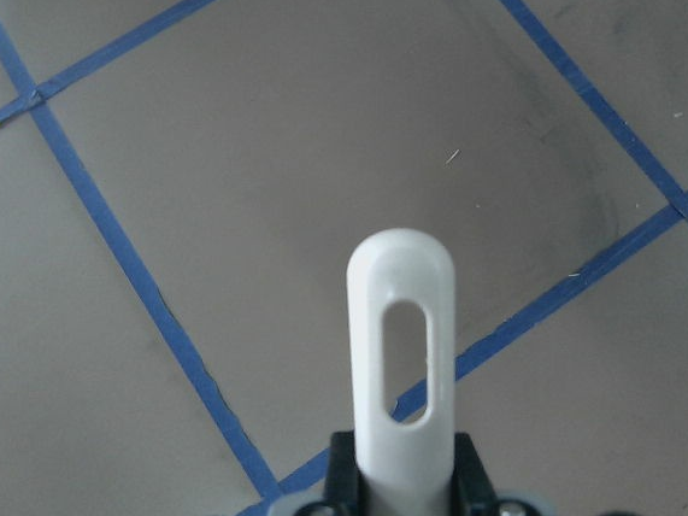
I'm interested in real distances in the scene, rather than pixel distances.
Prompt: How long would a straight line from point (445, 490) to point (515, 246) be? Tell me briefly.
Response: The estimated distance from point (515, 246) to point (445, 490) is 16.3 centimetres.

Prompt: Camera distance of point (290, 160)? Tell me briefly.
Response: From the lens, point (290, 160) is about 28.7 centimetres away.

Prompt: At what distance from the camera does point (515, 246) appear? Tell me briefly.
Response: The depth at point (515, 246) is 27.4 centimetres.

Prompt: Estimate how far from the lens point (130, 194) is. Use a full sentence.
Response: Seen from the camera, point (130, 194) lies at a depth of 28.6 centimetres.

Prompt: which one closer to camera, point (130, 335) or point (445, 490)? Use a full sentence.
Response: In the comparison between point (130, 335) and point (445, 490), the closer to the camera is point (445, 490).

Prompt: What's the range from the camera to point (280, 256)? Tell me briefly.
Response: Point (280, 256) has a depth from the camera of 27.7 centimetres.

